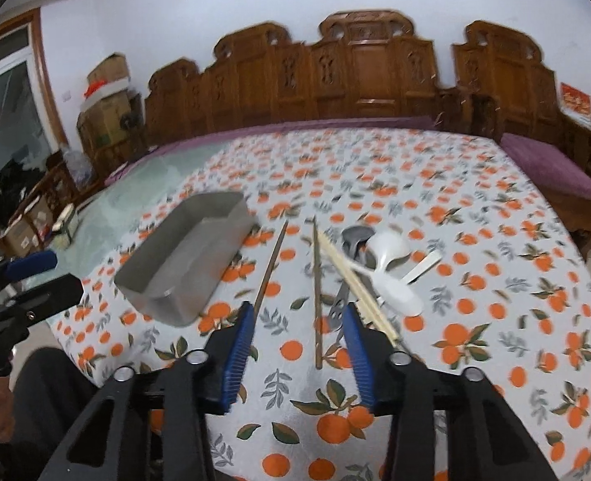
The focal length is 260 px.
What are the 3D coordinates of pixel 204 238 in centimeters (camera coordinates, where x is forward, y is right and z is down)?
(38.2, -14.2, -0.3)

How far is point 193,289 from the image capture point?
259 millimetres

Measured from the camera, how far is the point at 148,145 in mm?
1805

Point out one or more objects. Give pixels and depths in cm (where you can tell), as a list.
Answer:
- orange-print tablecloth [486, 257]: 25.2 cm
- empty metal tray [143, 294]
- single dark chopstick [270, 265]: 31.2 cm

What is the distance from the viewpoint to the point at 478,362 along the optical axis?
165 mm

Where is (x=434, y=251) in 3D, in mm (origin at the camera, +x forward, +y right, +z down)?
(270, 164, 12)

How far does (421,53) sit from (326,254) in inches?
51.95

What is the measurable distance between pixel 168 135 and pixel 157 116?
0.725 feet

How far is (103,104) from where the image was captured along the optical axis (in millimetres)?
1366

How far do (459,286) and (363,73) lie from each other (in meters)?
1.29

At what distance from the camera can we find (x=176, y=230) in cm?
37.9

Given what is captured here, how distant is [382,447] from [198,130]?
6.166 feet

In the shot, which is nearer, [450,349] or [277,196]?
[450,349]

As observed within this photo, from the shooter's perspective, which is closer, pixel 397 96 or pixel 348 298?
pixel 348 298

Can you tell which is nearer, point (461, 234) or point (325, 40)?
point (461, 234)

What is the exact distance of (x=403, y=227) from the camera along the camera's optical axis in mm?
325

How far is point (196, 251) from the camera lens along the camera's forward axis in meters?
0.36

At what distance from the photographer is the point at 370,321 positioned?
0.726 feet
